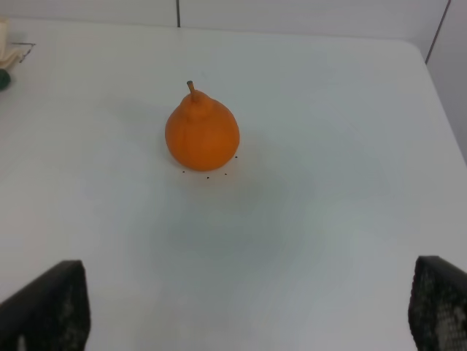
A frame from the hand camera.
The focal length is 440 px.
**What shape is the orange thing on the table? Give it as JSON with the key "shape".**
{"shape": "round with a narrow pointed top"}

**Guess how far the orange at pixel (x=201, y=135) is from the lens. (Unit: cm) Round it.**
About 46 centimeters

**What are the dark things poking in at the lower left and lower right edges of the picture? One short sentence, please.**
They look like the black fingertips of the gripper.

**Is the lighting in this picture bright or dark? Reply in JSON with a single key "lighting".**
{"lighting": "bright"}

